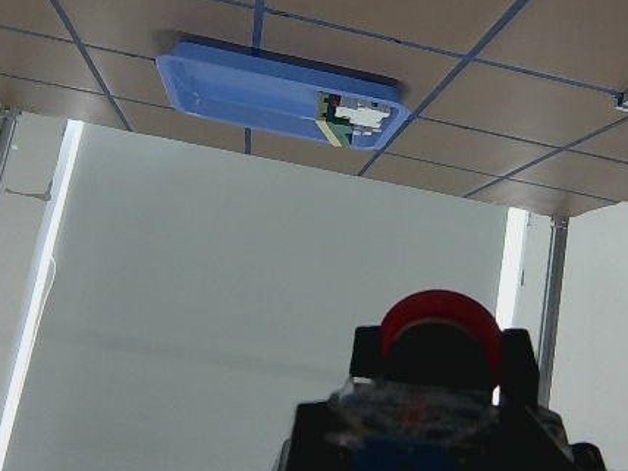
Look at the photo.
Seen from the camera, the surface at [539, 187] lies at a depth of 1.280 metres.
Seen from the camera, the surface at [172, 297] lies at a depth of 2.396 metres.
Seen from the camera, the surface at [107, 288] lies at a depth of 2.395 metres.
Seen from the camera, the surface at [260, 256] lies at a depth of 2.395 metres.
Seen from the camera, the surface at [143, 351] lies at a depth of 2.398 metres.
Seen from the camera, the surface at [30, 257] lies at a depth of 2.393 metres.
